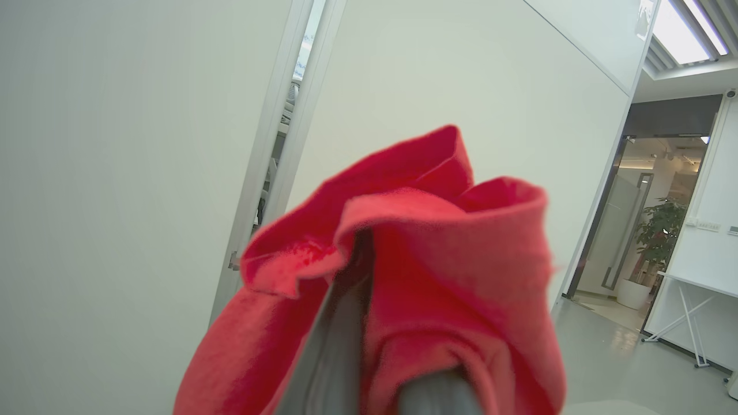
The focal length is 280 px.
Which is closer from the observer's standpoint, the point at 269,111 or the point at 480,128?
the point at 269,111

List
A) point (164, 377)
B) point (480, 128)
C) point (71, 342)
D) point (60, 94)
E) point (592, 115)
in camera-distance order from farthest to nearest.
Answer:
point (592, 115)
point (480, 128)
point (164, 377)
point (71, 342)
point (60, 94)

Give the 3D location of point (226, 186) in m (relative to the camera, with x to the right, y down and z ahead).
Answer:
(-0.259, -0.038, 0.511)

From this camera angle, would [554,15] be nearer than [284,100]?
No

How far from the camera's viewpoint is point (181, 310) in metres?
0.519

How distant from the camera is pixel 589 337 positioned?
2.403 meters

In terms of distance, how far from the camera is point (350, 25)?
524 mm

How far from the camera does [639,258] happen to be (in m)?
3.786

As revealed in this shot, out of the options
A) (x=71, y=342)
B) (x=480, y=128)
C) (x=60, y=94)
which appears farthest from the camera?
(x=480, y=128)

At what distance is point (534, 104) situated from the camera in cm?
73.3

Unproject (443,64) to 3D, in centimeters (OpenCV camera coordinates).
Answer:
(16.1, -31.1, 61.1)

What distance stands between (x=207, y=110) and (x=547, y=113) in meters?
0.818

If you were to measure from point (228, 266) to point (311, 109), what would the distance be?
1.107 ft

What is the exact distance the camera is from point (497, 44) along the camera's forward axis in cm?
65.4

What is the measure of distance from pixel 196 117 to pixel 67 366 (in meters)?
0.493

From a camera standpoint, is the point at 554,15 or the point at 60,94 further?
the point at 554,15

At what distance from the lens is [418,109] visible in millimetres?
611

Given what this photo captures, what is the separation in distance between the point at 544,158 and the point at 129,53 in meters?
0.947

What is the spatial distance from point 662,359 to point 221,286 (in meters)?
3.507

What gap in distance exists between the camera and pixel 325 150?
0.559m

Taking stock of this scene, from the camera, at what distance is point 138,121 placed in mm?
440

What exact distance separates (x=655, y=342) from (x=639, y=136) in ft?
8.790

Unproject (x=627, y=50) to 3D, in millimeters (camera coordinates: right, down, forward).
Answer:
(811, -495, 847)
